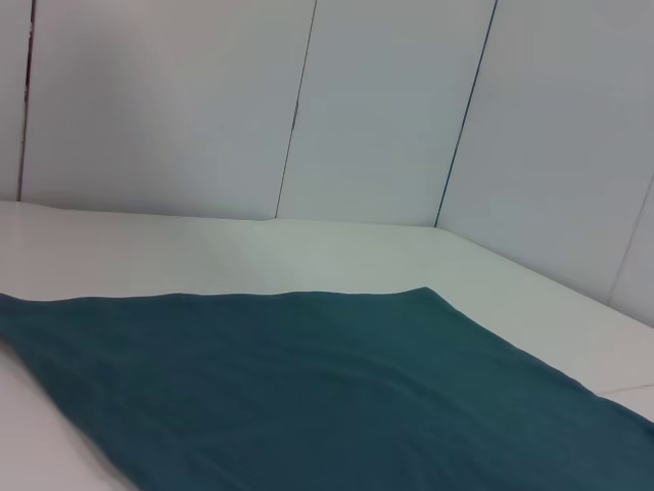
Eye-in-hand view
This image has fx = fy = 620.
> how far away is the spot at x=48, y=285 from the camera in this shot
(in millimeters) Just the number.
621
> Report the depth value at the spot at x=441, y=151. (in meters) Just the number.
1.201
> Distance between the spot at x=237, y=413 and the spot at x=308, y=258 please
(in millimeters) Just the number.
437
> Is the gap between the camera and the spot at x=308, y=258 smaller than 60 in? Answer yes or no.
yes
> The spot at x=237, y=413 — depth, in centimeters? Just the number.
46.7
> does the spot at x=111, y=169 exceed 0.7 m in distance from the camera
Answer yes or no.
yes
